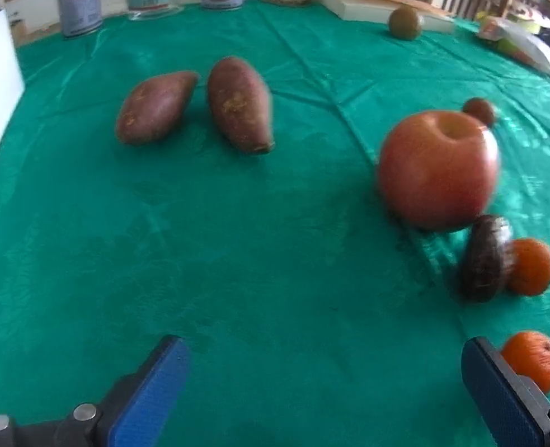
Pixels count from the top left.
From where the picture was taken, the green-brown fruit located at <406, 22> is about 379 millimetres away.
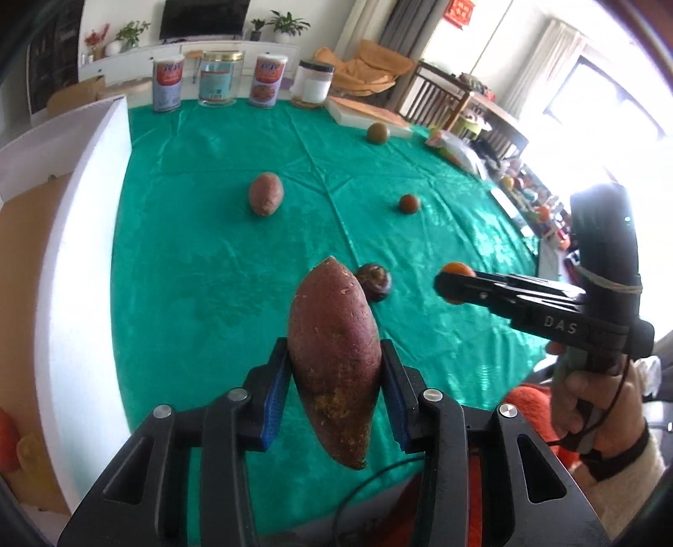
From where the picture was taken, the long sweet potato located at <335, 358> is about 96 millimetres away.
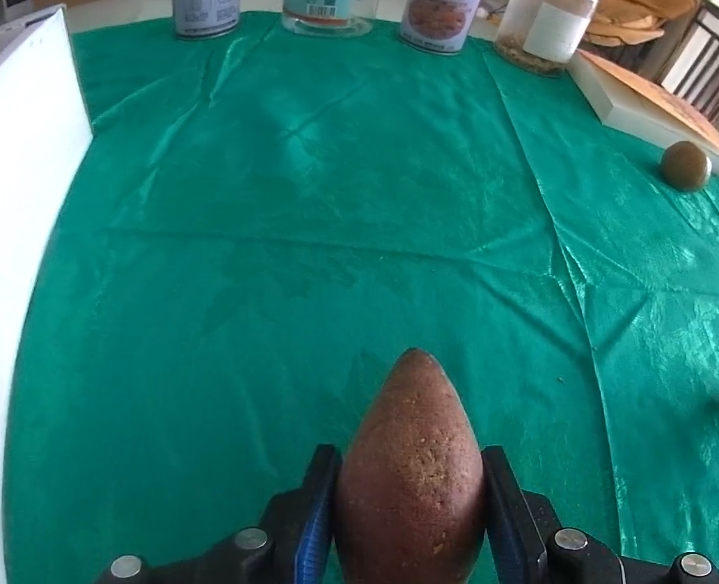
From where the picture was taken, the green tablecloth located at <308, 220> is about 215 millimetres away.
